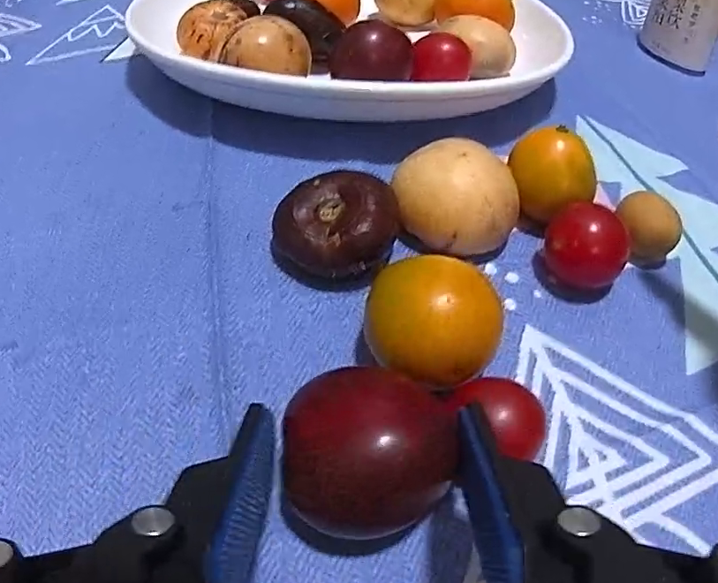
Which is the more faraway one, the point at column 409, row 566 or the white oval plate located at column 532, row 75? The white oval plate located at column 532, row 75
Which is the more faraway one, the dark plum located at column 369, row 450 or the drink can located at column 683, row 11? The drink can
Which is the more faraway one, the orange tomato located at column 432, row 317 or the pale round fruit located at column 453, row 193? The pale round fruit
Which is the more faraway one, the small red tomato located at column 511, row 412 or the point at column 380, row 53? The point at column 380, row 53
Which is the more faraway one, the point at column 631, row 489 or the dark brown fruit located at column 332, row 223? The dark brown fruit located at column 332, row 223
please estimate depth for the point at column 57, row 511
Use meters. Approximately 0.119 m
